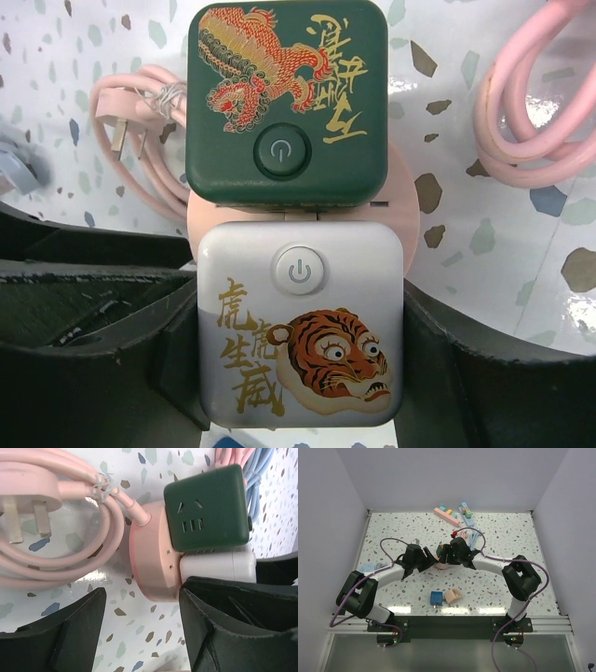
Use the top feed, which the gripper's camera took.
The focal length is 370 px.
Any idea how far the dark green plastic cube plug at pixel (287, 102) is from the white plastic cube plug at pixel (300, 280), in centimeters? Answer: about 4.7 cm
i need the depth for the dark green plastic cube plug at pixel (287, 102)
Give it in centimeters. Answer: about 9.7 cm
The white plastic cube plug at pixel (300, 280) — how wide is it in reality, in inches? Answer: about 2.2 in
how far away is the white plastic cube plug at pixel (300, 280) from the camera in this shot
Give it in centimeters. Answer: about 9.6 cm
